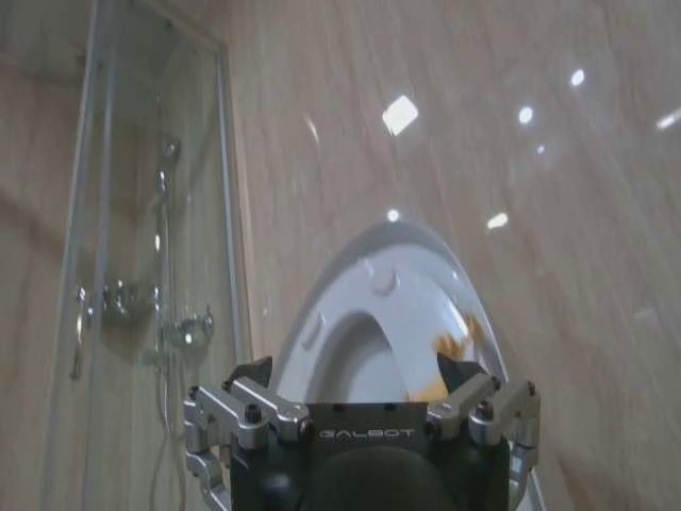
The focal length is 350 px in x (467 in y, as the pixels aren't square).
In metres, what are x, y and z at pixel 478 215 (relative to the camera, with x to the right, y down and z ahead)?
(0.242, -0.060, 0.615)

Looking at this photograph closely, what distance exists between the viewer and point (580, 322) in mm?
481

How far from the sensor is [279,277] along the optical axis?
39.23 inches

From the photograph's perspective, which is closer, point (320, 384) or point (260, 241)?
point (320, 384)

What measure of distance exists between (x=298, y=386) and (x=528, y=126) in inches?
19.44

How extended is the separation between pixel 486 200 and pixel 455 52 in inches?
10.61

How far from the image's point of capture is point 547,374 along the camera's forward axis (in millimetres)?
501

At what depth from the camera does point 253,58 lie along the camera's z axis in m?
1.288

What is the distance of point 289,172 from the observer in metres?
1.040

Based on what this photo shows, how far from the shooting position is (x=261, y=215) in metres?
1.104

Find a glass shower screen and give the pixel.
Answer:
(149, 267)

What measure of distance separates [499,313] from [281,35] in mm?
1008

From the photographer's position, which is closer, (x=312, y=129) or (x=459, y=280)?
(x=459, y=280)

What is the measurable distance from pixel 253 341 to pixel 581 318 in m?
0.811

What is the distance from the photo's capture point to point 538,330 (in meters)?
0.515

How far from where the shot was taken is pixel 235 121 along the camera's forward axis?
4.264 feet

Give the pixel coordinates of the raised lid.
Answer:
[399,267]

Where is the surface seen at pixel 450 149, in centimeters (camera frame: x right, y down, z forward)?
(21.4, -16.4, 68.3)

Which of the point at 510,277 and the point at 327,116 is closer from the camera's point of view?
the point at 510,277
